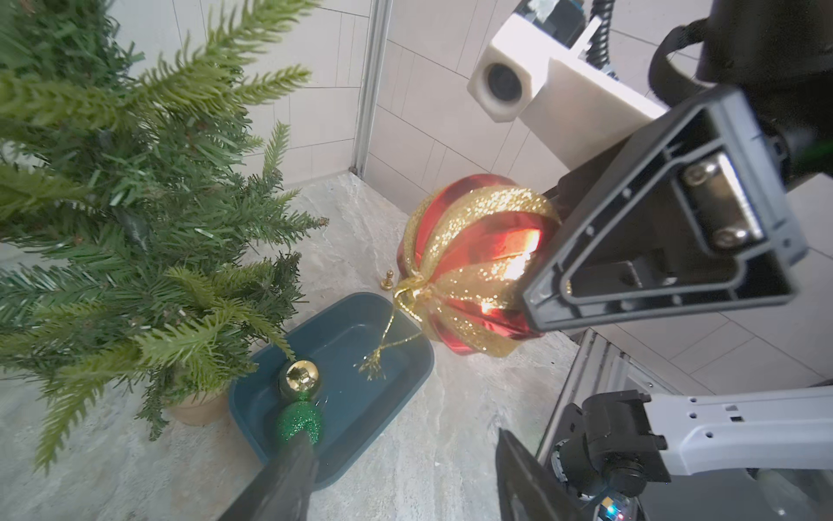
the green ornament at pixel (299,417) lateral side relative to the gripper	Left.
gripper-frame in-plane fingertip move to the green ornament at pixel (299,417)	12 cm left, 20 cm down.
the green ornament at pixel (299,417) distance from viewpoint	33 cm.
